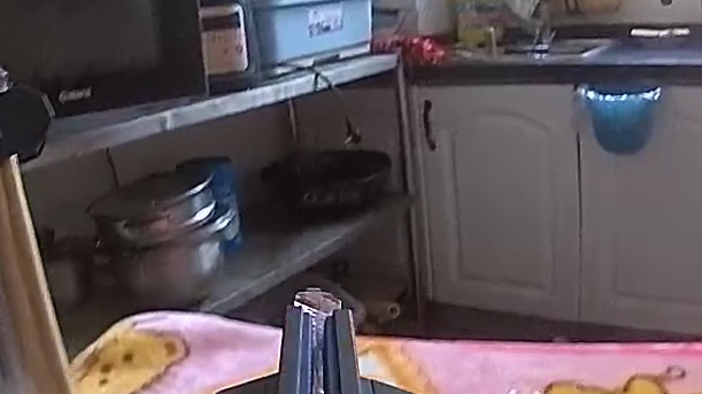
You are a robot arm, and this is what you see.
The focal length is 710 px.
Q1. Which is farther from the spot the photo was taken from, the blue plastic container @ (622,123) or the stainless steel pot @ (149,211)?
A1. blue plastic container

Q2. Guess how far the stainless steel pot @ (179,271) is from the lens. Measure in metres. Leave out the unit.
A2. 1.181

